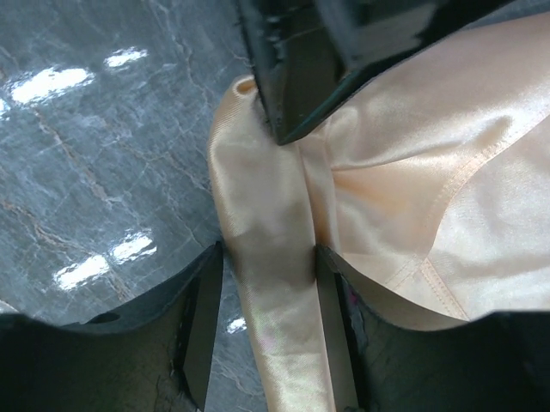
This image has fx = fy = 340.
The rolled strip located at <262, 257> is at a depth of 14 cm.
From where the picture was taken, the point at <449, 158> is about 15 cm away.
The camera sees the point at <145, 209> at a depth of 14 cm.
